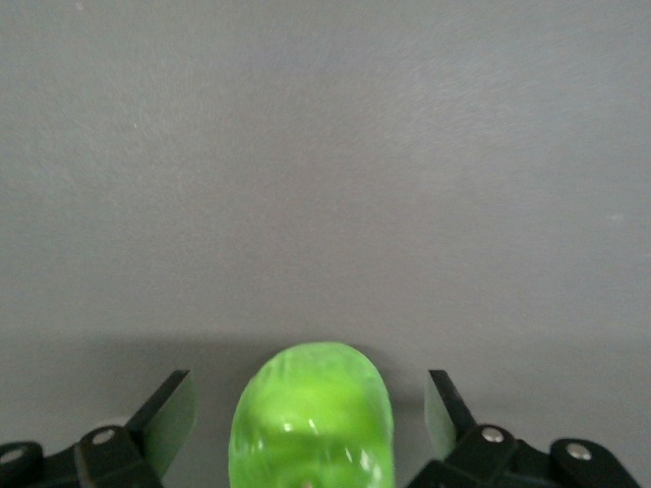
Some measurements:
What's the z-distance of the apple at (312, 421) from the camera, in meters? ~0.138 meters
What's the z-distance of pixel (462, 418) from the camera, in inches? ~4.5 inches
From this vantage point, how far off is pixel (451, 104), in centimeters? ~19.7 centimeters
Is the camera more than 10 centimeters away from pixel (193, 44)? Yes
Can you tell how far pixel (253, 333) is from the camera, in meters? ~0.203 meters
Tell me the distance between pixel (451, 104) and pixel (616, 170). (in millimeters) ~90 millimeters
